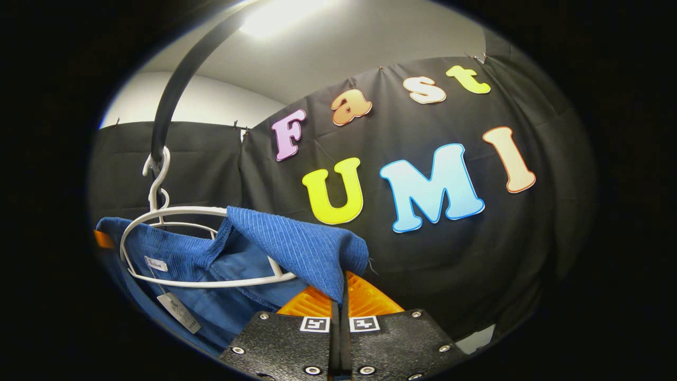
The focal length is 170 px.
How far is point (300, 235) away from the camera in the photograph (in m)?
0.13

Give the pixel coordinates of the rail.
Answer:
(174, 96)

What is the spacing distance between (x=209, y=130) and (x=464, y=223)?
176.5 cm

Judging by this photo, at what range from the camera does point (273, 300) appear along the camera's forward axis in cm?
14.7

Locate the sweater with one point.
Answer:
(296, 248)

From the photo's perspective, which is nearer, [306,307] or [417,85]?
[306,307]

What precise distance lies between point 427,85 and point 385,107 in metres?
0.26

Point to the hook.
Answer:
[158, 179]

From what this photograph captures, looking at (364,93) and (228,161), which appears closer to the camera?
(364,93)

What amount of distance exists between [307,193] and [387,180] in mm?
413

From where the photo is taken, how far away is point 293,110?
0.95 m

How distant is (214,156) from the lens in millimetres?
1002

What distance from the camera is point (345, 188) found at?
75.6 cm

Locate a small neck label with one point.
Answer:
(157, 263)

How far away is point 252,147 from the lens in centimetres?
109.8

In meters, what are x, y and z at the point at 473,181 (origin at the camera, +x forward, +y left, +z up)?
(0.478, -0.488, 0.056)

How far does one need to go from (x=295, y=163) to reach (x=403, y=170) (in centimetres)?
57.7

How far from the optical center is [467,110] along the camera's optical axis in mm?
477

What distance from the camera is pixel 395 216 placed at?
24.73 inches

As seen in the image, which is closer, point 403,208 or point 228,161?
point 403,208

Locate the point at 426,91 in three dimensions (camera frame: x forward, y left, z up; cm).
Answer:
(57.1, -40.1, 54.6)

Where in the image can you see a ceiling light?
(275, 11)
